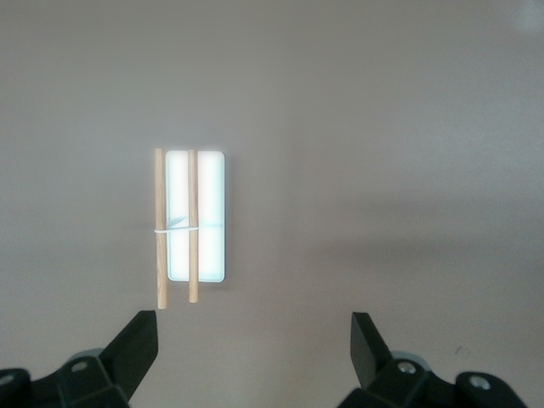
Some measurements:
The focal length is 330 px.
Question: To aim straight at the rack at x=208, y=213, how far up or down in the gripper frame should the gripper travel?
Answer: up 1.3cm

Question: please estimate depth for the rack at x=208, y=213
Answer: 59.8cm

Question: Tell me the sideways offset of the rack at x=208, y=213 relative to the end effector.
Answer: left 11.0cm

